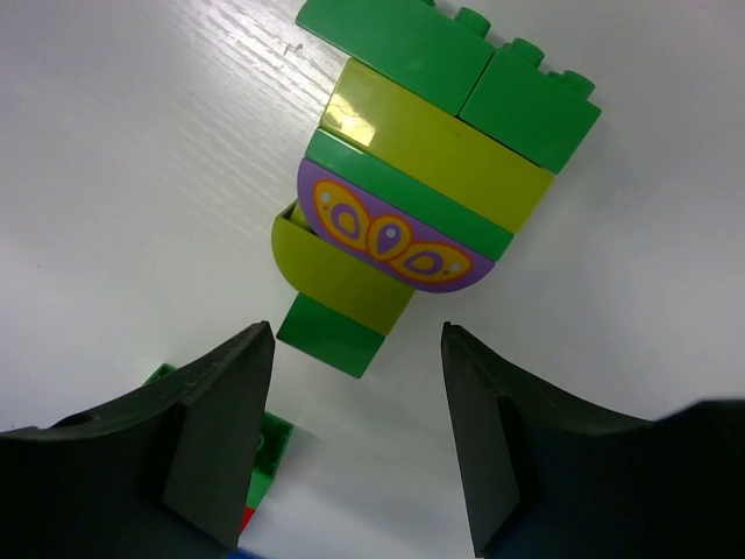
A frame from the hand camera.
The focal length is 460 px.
**Question:** To shift a zoomed-in viewing window from the green lego seen at <533, 111> over to the yellow-green lego seen at <370, 111>, would the window move right or left?
A) left B) right
**Answer:** A)

**Question:** If the green lego seen at <533, 111> and the green brick seen at <347, 162> were swept leftward together in the camera's view, which of the green brick seen at <347, 162> or the green lego seen at <533, 111> would be at the back, liable to be bumped from behind?
A) the green lego B) the green brick
**Answer:** A)

